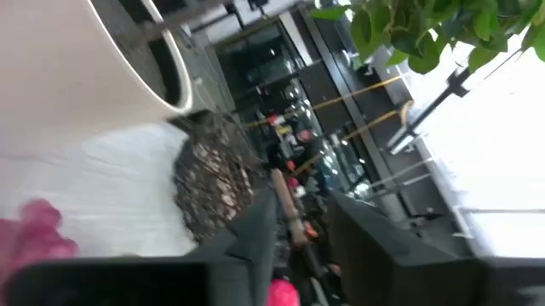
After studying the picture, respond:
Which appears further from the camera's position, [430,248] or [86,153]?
[86,153]

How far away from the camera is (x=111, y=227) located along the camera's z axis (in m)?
0.286

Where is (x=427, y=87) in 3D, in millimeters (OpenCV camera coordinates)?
(2213, -998, 3972)

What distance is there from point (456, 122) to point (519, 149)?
2.561 feet

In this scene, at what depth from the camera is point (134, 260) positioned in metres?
0.036

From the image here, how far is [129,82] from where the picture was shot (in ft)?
0.555

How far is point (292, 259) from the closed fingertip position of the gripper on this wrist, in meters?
0.695

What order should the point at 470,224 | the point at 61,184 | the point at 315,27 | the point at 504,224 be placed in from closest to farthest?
the point at 61,184, the point at 504,224, the point at 470,224, the point at 315,27

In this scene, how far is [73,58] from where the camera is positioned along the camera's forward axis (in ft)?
0.521

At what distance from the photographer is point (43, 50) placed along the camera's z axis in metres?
0.158

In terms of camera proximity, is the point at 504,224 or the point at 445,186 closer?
the point at 504,224

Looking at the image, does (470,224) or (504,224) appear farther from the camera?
(470,224)

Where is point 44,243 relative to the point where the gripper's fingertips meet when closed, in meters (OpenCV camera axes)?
(-0.156, 0.037, 0.063)

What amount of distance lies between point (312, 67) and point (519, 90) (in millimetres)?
2671

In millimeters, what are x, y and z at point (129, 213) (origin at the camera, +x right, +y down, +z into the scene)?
(-170, 68, 322)

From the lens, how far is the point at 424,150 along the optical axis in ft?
14.095

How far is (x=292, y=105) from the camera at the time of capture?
175.42 inches

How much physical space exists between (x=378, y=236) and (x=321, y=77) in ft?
15.376

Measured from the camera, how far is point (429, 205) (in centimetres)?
421.6

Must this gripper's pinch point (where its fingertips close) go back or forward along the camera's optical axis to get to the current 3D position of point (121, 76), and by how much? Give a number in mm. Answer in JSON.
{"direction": "forward", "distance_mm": 56}

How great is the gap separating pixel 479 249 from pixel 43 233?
5.027 meters

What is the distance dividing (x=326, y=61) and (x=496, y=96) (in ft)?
7.723

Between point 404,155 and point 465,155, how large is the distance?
31.29 inches

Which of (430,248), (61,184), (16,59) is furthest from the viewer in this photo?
(61,184)

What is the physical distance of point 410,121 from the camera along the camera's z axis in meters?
4.281

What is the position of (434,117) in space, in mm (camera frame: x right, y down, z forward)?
(2355, -564, 4049)

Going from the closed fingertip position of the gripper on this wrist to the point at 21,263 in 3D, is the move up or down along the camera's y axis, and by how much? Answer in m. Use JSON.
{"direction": "down", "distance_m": 0.043}
